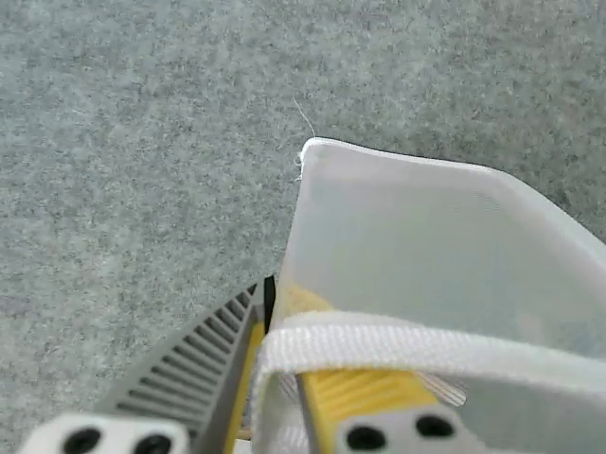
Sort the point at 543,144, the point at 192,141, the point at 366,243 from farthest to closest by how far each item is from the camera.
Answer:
the point at 543,144 → the point at 192,141 → the point at 366,243

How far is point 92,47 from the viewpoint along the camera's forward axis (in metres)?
0.258

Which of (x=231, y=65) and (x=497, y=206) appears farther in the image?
(x=231, y=65)

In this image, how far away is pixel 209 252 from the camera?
0.888ft

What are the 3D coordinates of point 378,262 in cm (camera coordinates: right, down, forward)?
(3.9, 1.9, 19.9)

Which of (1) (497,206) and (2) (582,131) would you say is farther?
(2) (582,131)

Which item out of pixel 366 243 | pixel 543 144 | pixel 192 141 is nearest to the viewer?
pixel 366 243

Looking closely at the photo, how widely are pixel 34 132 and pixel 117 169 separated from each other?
0.052 meters

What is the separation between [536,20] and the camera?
0.288 m

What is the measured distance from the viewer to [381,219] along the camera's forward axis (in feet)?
0.656

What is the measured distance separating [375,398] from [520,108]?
0.287m

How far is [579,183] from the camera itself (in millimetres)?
296

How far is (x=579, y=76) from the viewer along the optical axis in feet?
0.962

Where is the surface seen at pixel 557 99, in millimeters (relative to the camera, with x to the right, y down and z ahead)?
(178, -82, 292)

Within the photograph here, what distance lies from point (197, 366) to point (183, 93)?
23.0cm

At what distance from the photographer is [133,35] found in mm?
260

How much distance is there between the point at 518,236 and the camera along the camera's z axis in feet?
0.673

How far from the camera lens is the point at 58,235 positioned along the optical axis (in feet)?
0.856

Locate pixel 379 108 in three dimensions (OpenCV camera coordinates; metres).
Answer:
(0.055, -0.073, 0.279)

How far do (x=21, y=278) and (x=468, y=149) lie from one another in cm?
29.1

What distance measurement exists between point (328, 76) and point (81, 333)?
0.724ft
